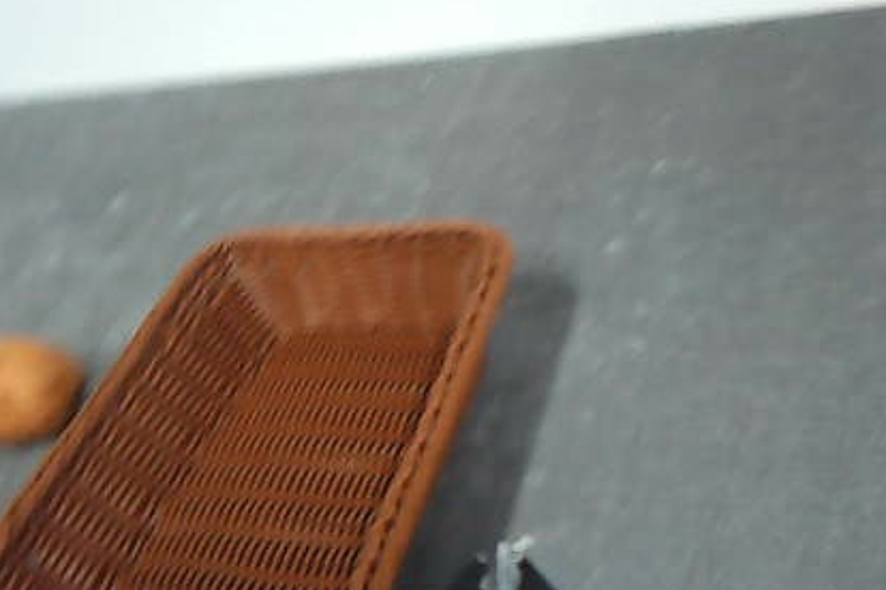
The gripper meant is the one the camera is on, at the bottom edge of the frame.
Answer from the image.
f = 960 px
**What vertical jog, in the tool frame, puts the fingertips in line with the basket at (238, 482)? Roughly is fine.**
You'd move 15 cm down.

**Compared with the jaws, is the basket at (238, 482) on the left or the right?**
For the basket at (238, 482), it's left.

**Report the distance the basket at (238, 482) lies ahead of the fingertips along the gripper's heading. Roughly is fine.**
32 cm or so.

